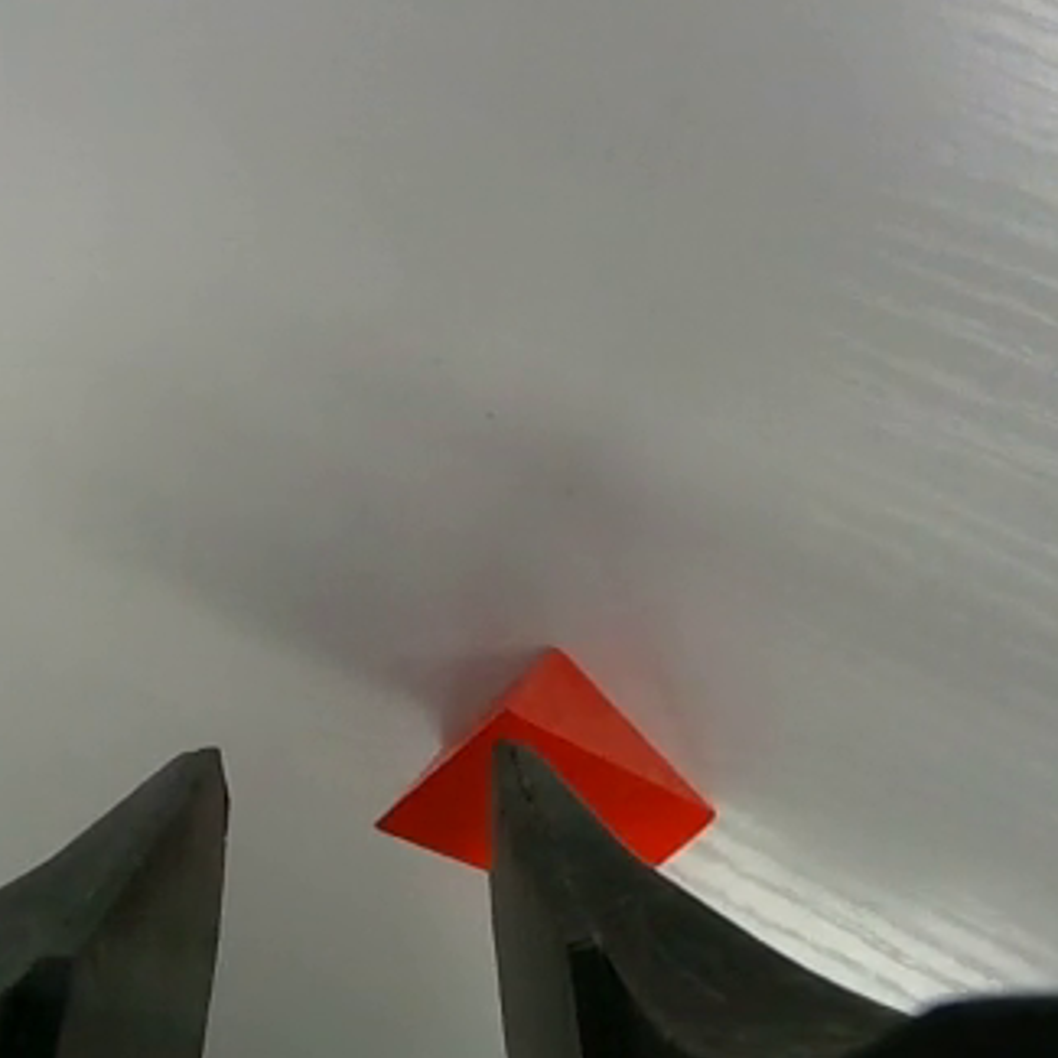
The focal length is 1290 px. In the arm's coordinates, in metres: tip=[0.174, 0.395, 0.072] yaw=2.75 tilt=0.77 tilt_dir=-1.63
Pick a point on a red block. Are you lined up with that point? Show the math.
Red block: at (558, 714)
Spot straight below the gripper: (459, 693)
Offset right in the image ≈ 0.018 m
Offset up in the image ≈ 0.001 m
Image right, in the arm's axes = (cos(yaw), sin(yaw)) = (cos(2.75), sin(2.75)) = (-0.924, 0.382)
Image up, in the arm's axes = (-sin(yaw), cos(yaw)) = (-0.382, -0.924)
Move = offset right · image right + offset up · image up = 0.018 · (-0.924, 0.382) + 0.001 · (-0.382, -0.924) = (-0.017, 0.006) m
New position = tip + move = (0.174, 0.395) + (-0.017, 0.006) = (0.157, 0.401) m
Distance to move = √((-0.017)² + 0.006²) = 0.018 m
Lined up (within 0.02 m)? 0.018 < 0.02, so yes
